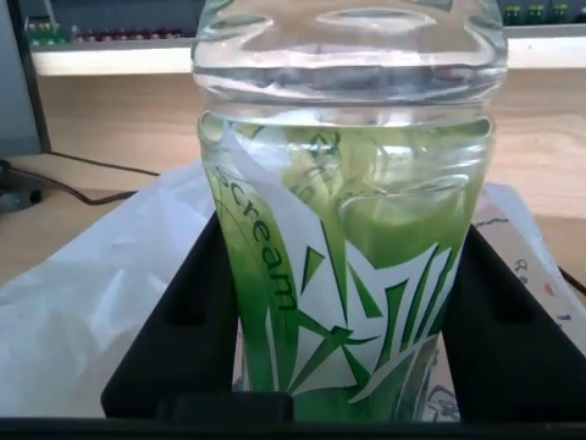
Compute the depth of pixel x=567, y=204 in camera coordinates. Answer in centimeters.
That's 40.4 centimeters.
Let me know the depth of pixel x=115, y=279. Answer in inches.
5.6 inches from the camera.
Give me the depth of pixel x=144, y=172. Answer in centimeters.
50.6 centimeters.
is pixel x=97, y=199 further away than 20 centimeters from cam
yes
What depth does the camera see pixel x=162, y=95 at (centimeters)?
Close to 45.0 centimeters.
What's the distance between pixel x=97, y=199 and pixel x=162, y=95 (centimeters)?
Best guess: 15.8 centimeters.
